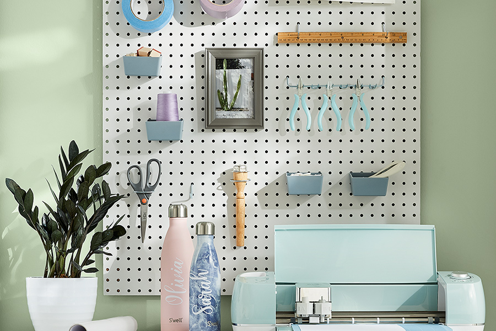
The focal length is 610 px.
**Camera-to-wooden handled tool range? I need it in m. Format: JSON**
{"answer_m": 1.45}

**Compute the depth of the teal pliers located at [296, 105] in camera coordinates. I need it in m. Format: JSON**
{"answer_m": 1.46}

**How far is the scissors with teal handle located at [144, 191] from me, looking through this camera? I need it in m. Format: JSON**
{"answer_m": 1.45}

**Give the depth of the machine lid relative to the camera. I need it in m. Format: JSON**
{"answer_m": 1.37}

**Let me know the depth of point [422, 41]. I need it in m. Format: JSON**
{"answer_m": 1.50}

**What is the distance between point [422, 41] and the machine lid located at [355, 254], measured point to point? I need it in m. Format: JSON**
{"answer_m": 0.55}

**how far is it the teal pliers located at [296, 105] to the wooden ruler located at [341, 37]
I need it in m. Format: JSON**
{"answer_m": 0.20}

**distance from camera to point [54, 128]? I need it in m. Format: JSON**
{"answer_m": 1.49}

